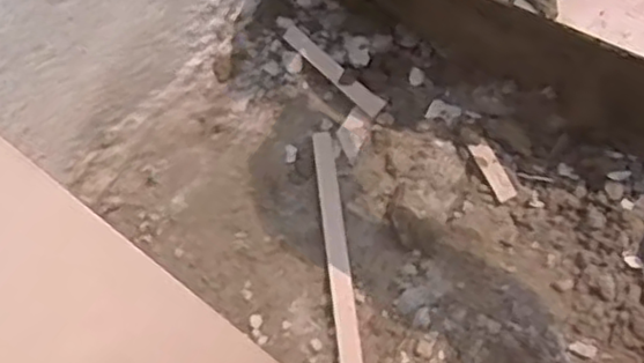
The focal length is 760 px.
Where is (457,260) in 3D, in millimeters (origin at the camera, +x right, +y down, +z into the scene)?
(123, 71, 685)

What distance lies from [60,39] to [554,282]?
1.487ft

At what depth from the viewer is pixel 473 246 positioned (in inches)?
27.16

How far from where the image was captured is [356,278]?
711 millimetres

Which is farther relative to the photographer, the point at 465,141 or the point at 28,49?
the point at 465,141

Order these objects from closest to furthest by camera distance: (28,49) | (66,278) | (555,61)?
(66,278)
(28,49)
(555,61)

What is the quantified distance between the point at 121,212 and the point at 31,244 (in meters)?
0.264

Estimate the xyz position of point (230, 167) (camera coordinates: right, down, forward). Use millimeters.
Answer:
(-85, -15, 746)

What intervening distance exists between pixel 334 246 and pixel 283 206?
64mm

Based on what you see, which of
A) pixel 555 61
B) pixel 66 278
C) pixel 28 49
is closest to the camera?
pixel 66 278

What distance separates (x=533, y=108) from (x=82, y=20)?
39.9 cm

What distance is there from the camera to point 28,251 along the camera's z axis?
0.449 metres

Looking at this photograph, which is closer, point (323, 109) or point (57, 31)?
point (57, 31)

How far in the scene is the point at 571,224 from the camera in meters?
0.680

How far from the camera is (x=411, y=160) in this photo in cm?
72.9

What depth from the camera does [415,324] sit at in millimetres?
665

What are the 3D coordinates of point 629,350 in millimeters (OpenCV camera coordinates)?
(263, 145, 635)

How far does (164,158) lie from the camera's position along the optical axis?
28.74 inches

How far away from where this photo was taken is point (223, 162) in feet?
2.446

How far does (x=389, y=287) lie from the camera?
0.700m

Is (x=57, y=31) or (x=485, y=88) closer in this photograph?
(x=57, y=31)

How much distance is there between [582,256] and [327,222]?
0.236 meters

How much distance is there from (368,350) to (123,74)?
31.9cm
